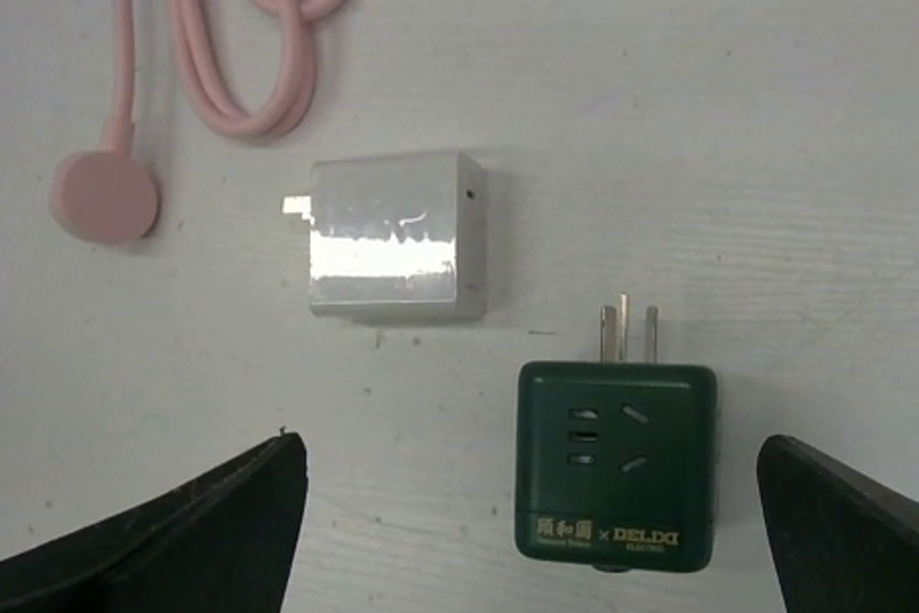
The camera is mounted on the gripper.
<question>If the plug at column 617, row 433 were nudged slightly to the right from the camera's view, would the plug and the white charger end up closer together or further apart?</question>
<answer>further apart</answer>
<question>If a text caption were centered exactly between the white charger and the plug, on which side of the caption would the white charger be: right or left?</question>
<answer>left</answer>
